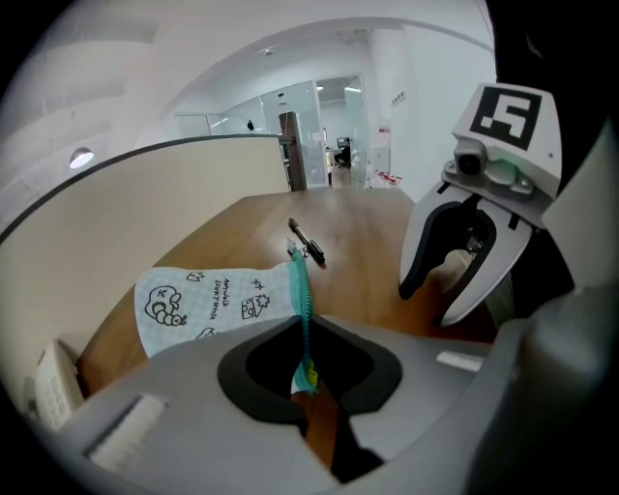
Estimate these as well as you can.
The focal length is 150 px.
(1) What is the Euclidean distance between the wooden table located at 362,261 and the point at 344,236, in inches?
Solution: 2.5 in
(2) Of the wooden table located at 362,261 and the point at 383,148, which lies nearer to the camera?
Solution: The wooden table located at 362,261
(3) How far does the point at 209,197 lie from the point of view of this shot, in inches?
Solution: 16.4 in
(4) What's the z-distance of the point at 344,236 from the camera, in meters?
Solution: 0.241 m
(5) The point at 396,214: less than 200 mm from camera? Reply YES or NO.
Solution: NO
